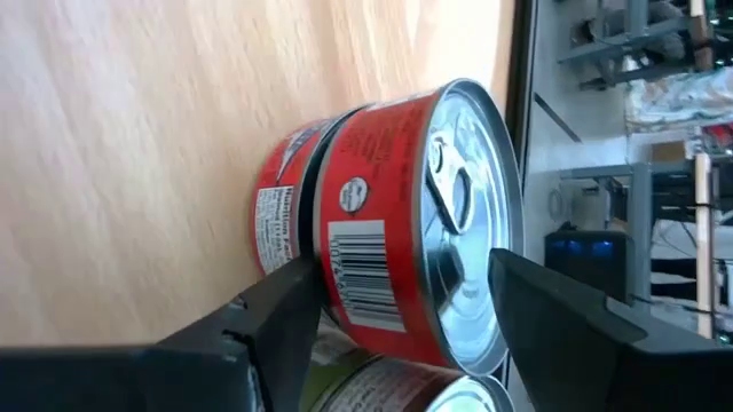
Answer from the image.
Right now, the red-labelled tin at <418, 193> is 3.1 cm from the gripper tips.
